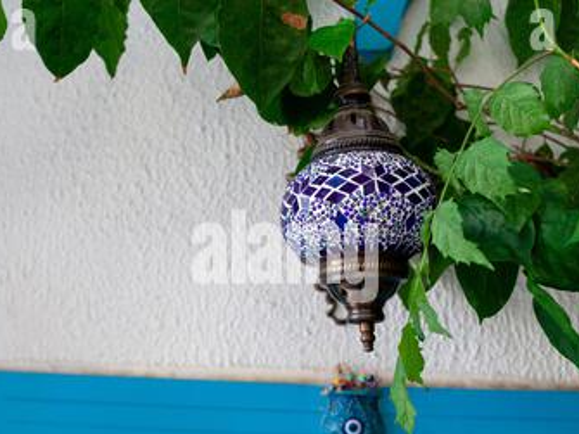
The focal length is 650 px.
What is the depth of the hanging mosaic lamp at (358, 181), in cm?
63.8
